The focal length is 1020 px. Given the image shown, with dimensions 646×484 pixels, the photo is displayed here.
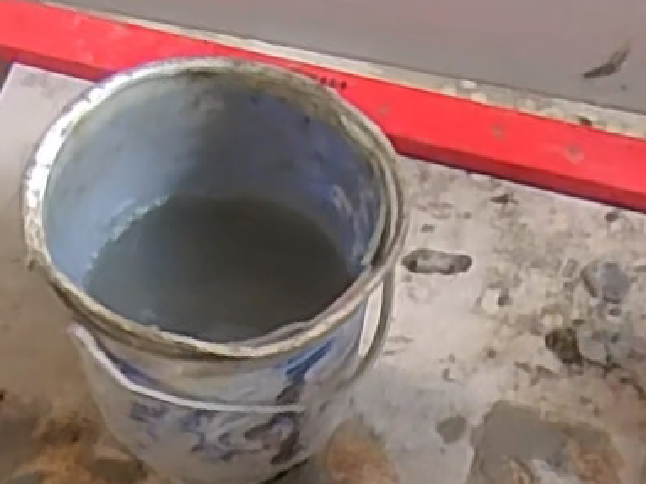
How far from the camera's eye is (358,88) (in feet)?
2.48

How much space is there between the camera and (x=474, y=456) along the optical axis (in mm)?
626

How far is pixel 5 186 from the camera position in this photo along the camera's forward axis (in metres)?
0.73

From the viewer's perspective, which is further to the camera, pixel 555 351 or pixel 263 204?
pixel 555 351

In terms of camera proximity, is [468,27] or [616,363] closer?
[616,363]

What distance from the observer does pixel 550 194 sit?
0.74 meters

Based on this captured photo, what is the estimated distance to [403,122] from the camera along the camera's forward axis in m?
0.74

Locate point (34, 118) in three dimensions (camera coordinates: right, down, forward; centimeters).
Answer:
(-21.4, -9.1, 75.5)

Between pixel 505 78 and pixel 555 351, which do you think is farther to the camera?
pixel 505 78

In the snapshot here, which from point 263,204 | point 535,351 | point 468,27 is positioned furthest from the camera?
point 468,27

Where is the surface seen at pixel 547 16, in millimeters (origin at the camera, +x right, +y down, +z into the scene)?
(160, -161, 734)

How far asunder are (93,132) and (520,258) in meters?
0.33

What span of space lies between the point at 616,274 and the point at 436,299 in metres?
0.13

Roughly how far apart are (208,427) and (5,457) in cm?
16.0

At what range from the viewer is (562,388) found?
0.67m

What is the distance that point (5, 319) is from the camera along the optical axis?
2.169 feet

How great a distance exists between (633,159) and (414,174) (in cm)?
15.5

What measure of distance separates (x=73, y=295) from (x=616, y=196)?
0.43 m

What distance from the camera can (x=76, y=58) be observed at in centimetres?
76.4

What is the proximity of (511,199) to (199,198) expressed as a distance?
24.5cm

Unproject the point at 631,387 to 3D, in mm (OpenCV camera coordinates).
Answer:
(202, 95, 670)

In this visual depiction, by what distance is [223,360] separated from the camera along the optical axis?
0.44 metres

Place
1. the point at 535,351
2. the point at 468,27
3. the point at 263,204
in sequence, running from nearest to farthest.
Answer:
1. the point at 263,204
2. the point at 535,351
3. the point at 468,27
